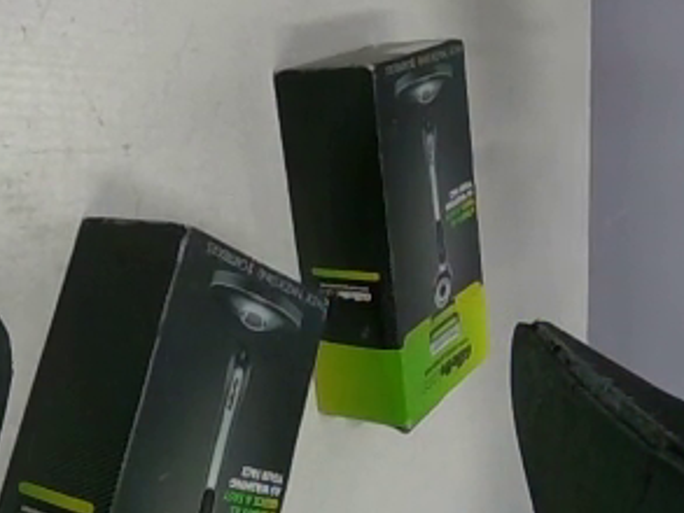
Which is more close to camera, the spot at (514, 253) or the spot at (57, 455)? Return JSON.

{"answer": "spot at (57, 455)"}

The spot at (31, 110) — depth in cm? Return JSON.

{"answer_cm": 32.1}

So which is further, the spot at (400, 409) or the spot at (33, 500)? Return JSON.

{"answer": "spot at (400, 409)"}

